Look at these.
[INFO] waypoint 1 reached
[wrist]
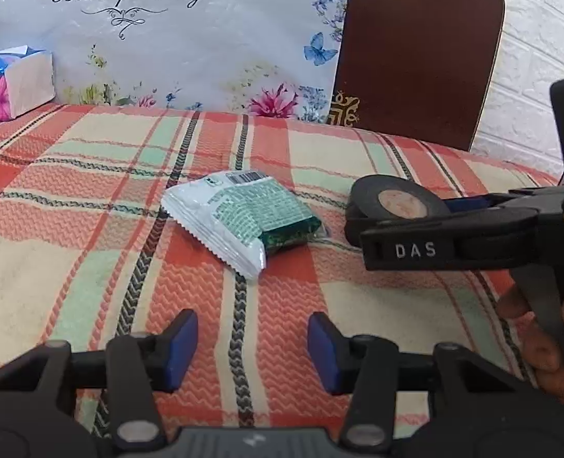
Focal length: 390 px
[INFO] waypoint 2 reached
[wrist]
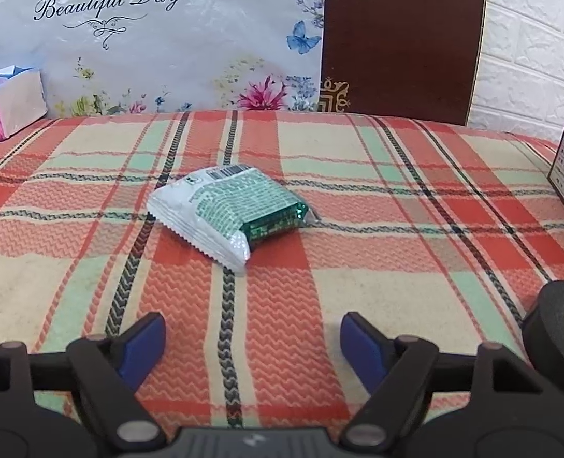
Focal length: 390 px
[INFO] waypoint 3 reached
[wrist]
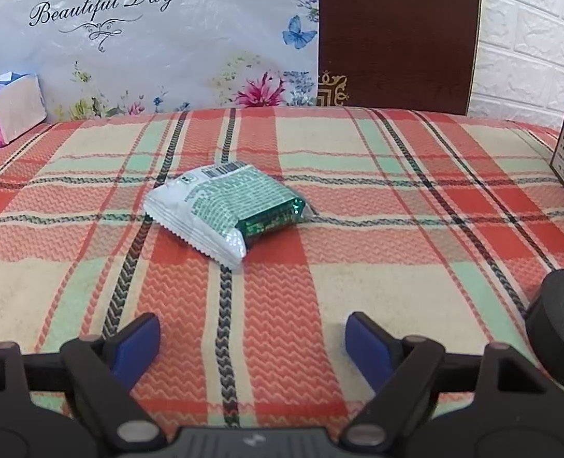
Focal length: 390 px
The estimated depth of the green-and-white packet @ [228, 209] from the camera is 18 centimeters.
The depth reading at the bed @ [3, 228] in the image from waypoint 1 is 17 centimeters.
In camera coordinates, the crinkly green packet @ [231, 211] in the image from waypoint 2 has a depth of 18 centimeters.
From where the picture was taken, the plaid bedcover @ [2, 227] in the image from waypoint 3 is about 20 centimeters away.
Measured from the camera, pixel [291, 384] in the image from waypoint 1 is 14 centimeters away.
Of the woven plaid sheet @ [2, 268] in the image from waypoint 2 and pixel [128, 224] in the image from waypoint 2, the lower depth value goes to the woven plaid sheet @ [2, 268] in the image from waypoint 2.
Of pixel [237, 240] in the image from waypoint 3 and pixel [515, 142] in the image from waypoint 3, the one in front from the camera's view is pixel [237, 240] in the image from waypoint 3.
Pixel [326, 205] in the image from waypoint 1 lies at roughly 26 centimeters from the camera.
